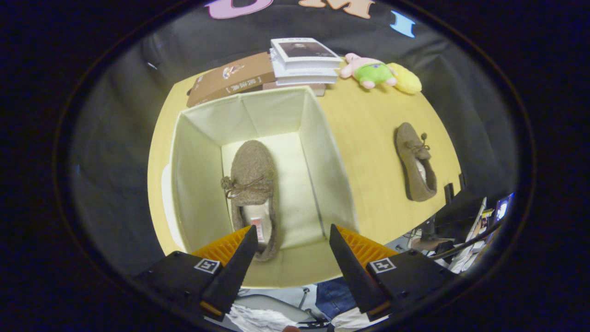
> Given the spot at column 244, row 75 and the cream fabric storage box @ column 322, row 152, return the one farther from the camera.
the spot at column 244, row 75
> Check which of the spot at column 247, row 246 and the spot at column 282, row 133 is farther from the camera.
the spot at column 282, row 133
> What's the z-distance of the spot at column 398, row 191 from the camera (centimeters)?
32.7 cm
